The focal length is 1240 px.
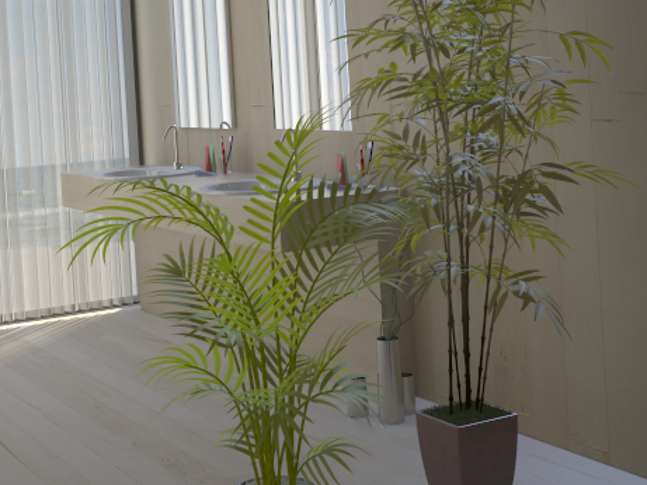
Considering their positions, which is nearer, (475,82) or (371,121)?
(475,82)

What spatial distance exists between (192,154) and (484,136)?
309cm

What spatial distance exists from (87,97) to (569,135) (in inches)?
134

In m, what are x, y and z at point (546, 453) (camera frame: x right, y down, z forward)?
(0.69, 0.65, 3.97)

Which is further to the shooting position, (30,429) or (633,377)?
(30,429)

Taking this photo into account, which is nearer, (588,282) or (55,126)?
(588,282)

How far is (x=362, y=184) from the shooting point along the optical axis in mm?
3218

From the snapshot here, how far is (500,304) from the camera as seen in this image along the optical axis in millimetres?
3294

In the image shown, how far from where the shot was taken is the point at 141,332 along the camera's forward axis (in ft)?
20.1

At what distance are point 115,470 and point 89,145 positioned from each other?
2860 millimetres

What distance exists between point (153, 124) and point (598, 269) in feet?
11.3

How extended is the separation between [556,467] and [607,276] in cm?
60

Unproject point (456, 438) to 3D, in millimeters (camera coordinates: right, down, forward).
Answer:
(351, 510, 3372)

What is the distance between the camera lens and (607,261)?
146 inches

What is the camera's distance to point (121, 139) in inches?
261

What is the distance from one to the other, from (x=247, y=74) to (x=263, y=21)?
0.29 metres

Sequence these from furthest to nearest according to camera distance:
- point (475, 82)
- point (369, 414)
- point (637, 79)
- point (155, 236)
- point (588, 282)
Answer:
1. point (155, 236)
2. point (369, 414)
3. point (588, 282)
4. point (637, 79)
5. point (475, 82)

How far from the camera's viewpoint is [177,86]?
6258 mm

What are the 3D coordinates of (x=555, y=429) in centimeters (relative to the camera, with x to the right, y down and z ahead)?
(73, 58, 403)

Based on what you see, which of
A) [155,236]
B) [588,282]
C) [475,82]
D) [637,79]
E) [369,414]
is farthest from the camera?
[155,236]

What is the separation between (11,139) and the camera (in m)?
6.33

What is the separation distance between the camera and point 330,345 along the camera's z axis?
16.3 feet

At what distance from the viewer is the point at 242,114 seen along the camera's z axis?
225 inches
